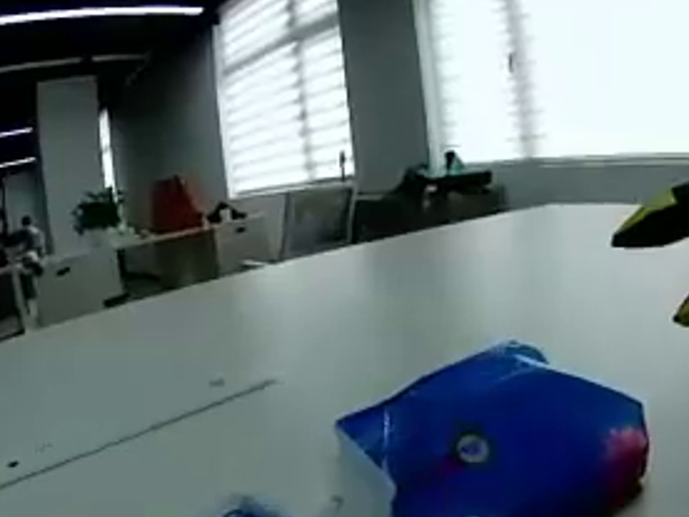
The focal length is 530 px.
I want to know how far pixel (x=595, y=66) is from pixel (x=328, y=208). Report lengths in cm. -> around 154 centimeters
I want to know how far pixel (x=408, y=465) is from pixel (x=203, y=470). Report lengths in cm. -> around 17 centimeters
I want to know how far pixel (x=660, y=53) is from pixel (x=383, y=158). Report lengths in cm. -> around 183 centimeters
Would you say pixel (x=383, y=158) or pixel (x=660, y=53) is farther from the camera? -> pixel (x=383, y=158)
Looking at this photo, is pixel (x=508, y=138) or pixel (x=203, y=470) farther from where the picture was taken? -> pixel (x=508, y=138)
